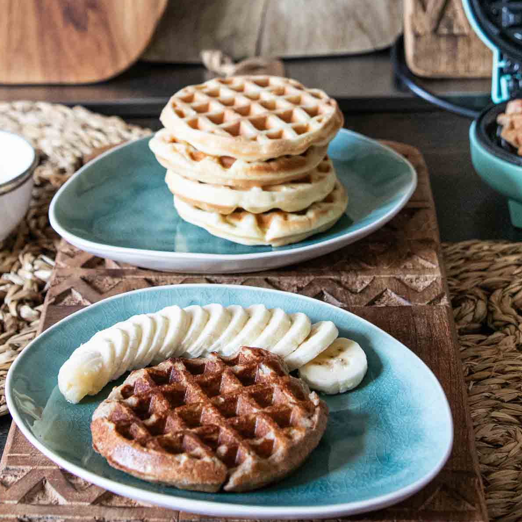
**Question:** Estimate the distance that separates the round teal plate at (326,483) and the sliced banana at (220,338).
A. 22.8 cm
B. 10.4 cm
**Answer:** B. 10.4 cm

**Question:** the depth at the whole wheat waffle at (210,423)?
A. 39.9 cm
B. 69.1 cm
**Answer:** B. 69.1 cm

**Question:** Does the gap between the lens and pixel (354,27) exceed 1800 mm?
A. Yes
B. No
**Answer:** B. No

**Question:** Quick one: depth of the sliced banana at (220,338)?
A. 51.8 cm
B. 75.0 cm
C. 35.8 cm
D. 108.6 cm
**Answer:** B. 75.0 cm

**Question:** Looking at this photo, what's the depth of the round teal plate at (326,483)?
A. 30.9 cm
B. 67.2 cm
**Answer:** B. 67.2 cm

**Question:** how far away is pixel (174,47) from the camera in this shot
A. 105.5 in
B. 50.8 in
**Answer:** B. 50.8 in

